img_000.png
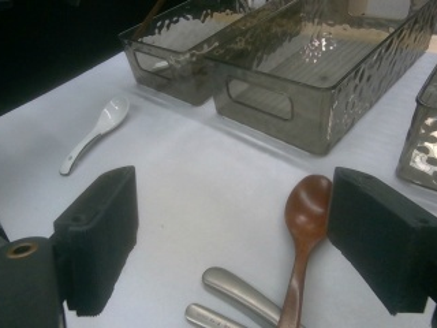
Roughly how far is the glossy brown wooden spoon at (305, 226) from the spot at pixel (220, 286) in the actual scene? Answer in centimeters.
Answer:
approximately 7.7 cm
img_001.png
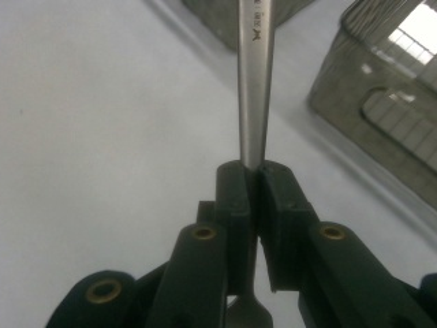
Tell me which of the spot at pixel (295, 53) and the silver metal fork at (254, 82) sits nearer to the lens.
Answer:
the silver metal fork at (254, 82)
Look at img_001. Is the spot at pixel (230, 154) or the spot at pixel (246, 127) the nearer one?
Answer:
the spot at pixel (246, 127)
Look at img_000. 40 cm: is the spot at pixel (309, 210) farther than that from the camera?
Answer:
no
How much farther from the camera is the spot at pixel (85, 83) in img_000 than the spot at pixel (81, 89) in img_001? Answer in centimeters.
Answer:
28.5 cm
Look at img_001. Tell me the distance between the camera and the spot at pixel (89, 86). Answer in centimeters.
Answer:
approximately 22.5 cm
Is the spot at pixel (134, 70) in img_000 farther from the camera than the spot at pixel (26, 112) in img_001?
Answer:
yes
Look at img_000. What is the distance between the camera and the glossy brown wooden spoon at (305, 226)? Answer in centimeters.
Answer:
approximately 22.6 cm
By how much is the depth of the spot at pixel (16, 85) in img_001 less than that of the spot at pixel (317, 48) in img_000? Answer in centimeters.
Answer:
22.2 cm
